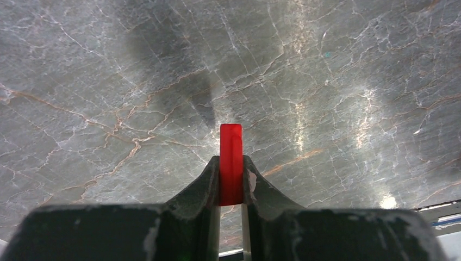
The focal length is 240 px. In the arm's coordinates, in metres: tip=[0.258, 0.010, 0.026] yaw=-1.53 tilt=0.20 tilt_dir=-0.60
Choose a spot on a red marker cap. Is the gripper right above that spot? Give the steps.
Red marker cap: pixel (230, 157)
Where the gripper would land: (227, 140)
Gap right in the image ≈ -0.002 m
Gap up in the image ≈ 0.029 m (measured in the arm's xy plane; from this camera angle, the point appears below the landing spot)
Image right, in the arm's axes = (cos(yaw), sin(yaw)) = (cos(-1.53), sin(-1.53)) = (0.041, -0.999)
Image up, in the arm's axes = (-sin(yaw), cos(yaw)) = (0.999, 0.041)
Move = gap right * image right + gap up * image up = -0.002 * (0.041, -0.999) + 0.029 * (0.999, 0.041) = (0.029, 0.003) m
Goal = tip + move = (0.258, 0.010) + (0.029, 0.003) = (0.287, 0.013) m
Length of the move = sqrt(0.029^2 + 0.003^2) = 0.029 m
Lined up (within 0.02 m)? 0.029 >= 0.02, so no
